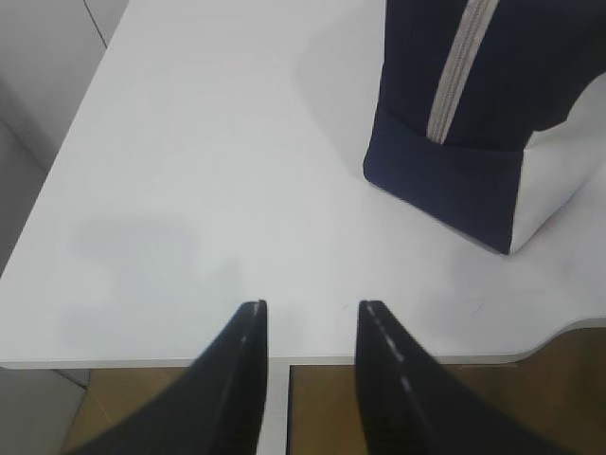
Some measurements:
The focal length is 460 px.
the lunch bag at x=473, y=124 distance (gripper tips) (cm) ... 18.4
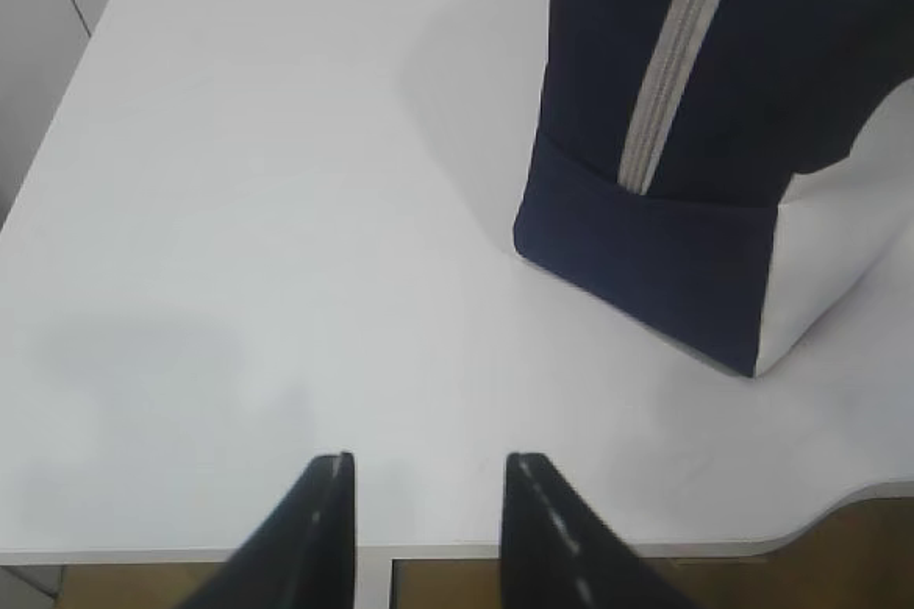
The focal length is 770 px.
the lunch bag at x=697, y=113 distance (gripper tips) (cm) ... 17.7
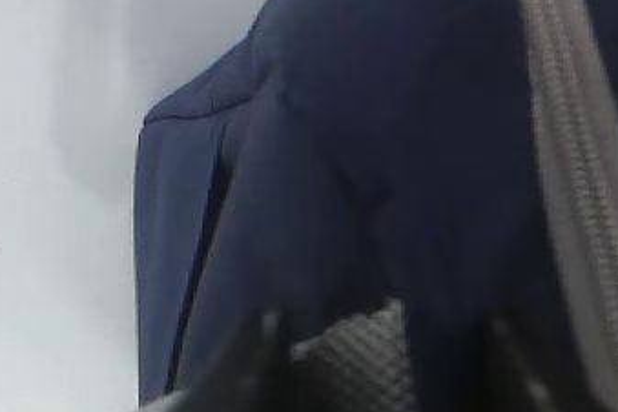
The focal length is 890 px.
the grey handle at x=358, y=409 distance (gripper tips) (cm) ... 2.1
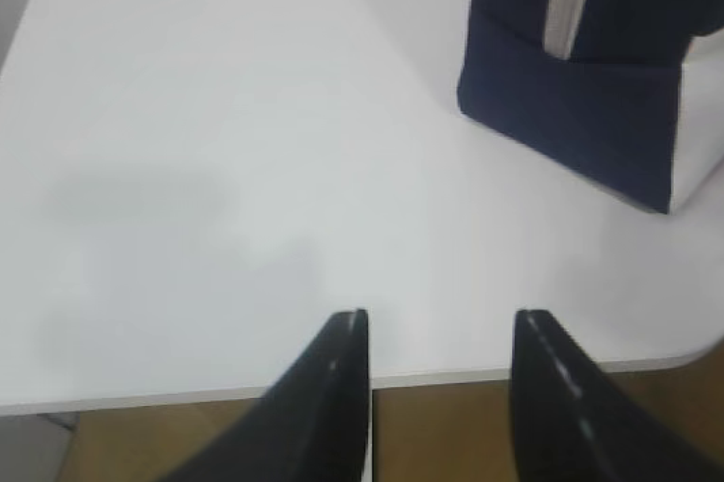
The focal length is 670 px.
the bag at x=592, y=95 distance (gripper tips) (cm) ... 18.9
